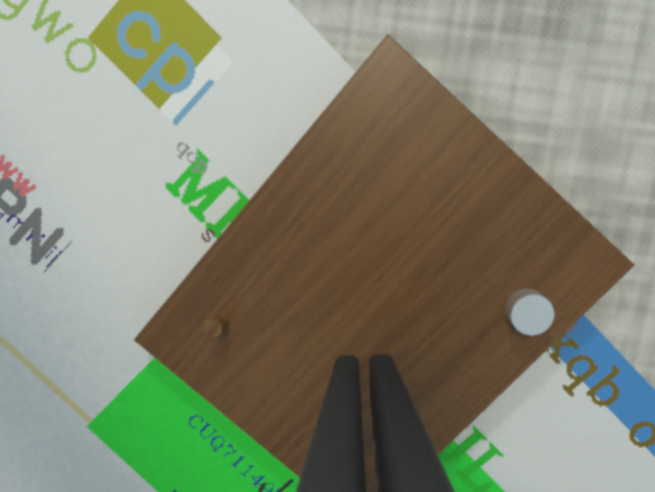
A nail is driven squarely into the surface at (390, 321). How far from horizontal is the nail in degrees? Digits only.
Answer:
90
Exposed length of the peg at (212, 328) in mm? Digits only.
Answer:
10
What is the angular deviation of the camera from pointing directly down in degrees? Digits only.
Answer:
11
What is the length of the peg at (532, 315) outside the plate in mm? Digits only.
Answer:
10
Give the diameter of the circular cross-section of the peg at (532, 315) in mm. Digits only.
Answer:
15
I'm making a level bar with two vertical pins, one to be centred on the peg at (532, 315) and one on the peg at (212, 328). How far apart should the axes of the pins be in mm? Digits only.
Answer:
119
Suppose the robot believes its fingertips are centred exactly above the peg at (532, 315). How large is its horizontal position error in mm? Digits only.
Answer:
61
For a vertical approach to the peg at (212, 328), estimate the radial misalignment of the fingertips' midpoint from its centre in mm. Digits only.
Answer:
59
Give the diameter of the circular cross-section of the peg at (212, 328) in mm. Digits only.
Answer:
7
